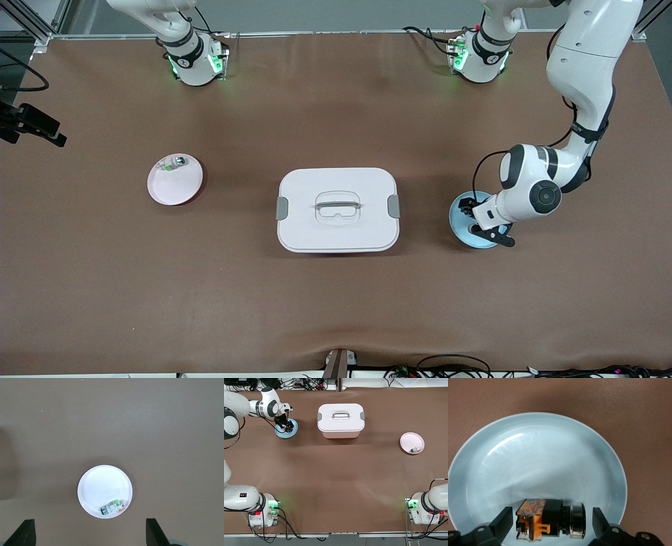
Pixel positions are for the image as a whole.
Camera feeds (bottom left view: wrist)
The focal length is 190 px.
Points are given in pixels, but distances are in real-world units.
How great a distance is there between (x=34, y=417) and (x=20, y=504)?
30.8 centimetres

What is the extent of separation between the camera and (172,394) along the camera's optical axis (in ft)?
2.003

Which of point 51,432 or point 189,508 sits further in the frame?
point 189,508

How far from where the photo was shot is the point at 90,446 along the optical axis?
0.629 meters

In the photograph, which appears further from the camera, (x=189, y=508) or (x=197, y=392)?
(x=189, y=508)

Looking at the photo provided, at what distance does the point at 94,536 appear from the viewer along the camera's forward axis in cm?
67.4

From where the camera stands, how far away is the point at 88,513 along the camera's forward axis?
0.662 m

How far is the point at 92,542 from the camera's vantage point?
2.223ft

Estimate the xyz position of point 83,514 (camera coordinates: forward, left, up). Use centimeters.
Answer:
(66.2, 9.9, -18.5)

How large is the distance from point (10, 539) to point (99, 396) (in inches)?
21.84

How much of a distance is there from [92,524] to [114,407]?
0.409m

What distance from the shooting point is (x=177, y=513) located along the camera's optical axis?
669 millimetres

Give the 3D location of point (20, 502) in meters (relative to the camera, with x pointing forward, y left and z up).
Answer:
(0.650, 0.323, -0.142)

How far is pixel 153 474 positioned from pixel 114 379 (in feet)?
1.111

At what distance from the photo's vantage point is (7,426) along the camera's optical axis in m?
0.611

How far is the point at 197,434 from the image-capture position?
631 mm

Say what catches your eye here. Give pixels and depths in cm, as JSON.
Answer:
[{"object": "pink plate", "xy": [92, 482], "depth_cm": 64.2}]
